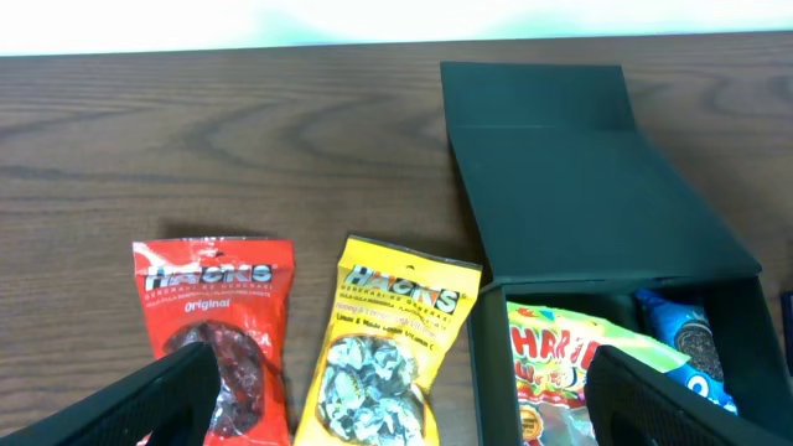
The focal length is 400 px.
Query: If the yellow packet at column 405, row 290 and the red packet at column 213, row 280 were swept leftward together in the camera's view, which of the yellow packet at column 405, row 290 or the red packet at column 213, row 280 would be at the back, liable to be bumped from behind?
Result: the yellow packet
Query: Panning which way, left or right, would be a mistake if you want the red packet at column 213, row 280 centred in the shot?
Result: right
